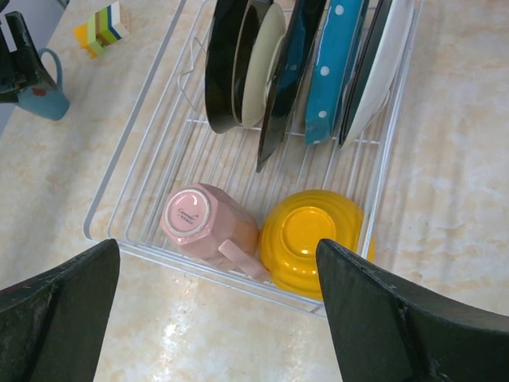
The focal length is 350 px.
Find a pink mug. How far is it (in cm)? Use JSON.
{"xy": [208, 225], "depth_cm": 32.7}
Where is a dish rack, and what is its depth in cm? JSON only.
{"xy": [185, 156], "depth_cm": 53.4}
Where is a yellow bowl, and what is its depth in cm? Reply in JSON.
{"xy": [316, 215], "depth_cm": 35.5}
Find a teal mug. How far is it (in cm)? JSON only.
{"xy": [46, 103], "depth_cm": 62.4}
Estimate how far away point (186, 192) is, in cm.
34.3
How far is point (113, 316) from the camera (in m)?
0.482
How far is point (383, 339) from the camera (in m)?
0.087
